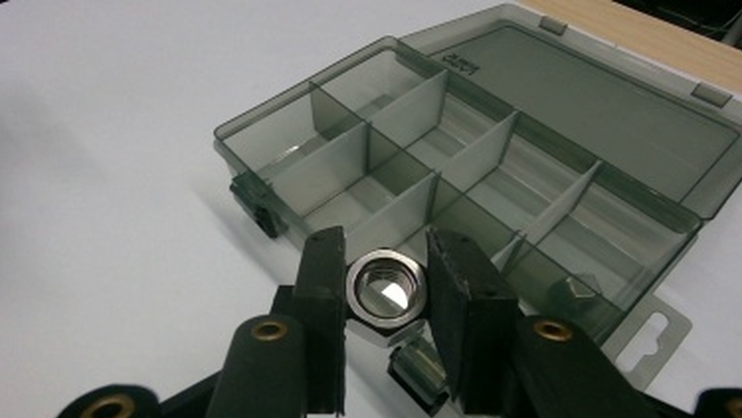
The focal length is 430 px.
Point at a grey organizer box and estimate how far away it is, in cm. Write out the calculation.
Position in the image: (620, 173)
Endpoints: (304, 83), (691, 241)
Size in the image = sqrt((691 - 304)^2 + (241 - 83)^2) = 418 px
Physical size: about 20.3 cm
Distance = focal length * physical size / size in the image = 430 * 20.3 / 418 = 20.9 cm
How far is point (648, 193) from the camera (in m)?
0.194
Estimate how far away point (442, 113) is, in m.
0.270
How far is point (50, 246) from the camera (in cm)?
23.5
